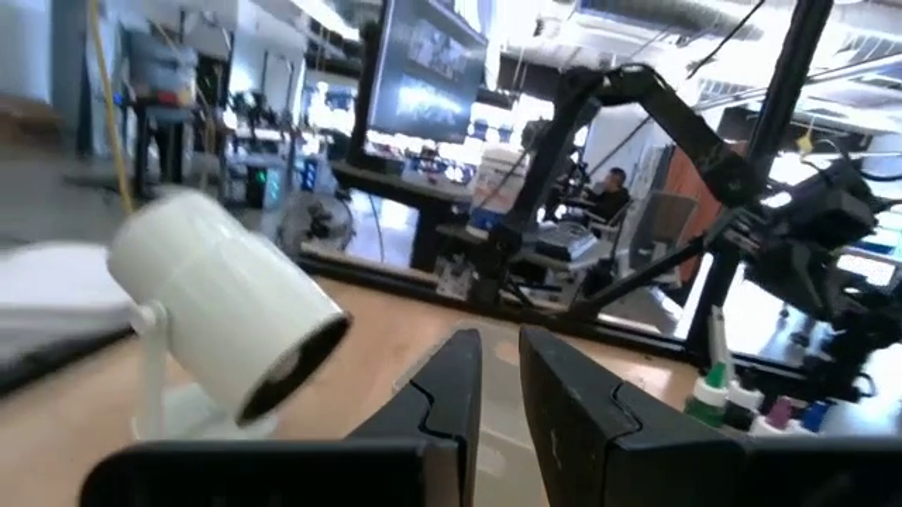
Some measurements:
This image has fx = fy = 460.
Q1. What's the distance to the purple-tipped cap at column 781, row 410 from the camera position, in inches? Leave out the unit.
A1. 14.0

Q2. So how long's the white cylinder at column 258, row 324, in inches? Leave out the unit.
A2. 6.4

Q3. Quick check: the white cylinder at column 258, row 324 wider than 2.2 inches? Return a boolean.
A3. true

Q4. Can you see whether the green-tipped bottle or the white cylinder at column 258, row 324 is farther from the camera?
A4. green-tipped bottle

